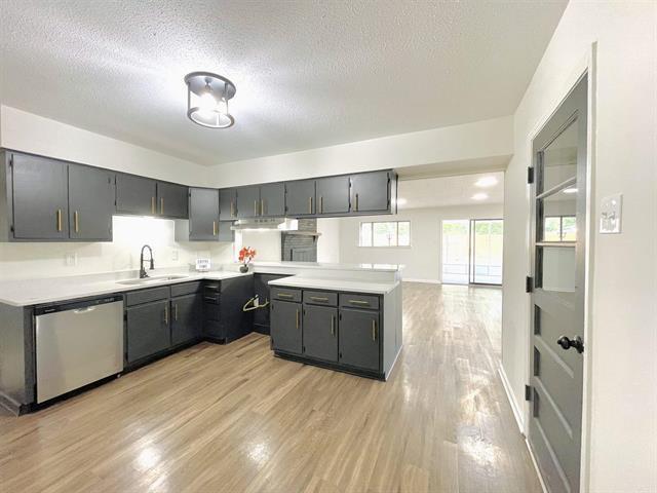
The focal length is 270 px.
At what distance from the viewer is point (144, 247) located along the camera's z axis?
11.5 feet

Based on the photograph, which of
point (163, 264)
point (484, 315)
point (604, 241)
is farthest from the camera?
point (484, 315)

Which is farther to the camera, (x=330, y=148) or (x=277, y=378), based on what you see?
(x=330, y=148)

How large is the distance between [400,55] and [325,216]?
2021 millimetres

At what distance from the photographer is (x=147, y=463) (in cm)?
165

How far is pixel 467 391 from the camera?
245cm

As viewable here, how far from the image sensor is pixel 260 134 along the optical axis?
2.98m

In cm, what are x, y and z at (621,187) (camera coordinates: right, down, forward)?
(96, -19, 88)

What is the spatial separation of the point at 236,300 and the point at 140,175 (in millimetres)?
1997

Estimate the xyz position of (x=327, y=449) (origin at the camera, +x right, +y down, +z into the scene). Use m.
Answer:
(0.00, 1.34, 1.78)

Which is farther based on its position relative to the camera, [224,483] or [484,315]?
[484,315]

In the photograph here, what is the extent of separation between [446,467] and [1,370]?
360 centimetres

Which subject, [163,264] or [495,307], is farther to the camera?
[495,307]

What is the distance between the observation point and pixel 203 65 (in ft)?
5.83

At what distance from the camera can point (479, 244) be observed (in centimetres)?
798

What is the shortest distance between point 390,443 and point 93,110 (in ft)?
11.9

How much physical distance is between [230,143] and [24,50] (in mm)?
1751

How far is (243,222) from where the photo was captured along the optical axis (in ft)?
13.1

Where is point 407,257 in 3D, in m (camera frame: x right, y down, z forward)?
(2.52, 0.35, 8.66)

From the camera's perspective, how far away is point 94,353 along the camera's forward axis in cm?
249

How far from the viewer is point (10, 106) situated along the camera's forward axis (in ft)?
7.66

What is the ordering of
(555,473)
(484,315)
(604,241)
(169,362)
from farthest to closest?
(484,315)
(169,362)
(555,473)
(604,241)

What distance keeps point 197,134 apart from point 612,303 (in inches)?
137
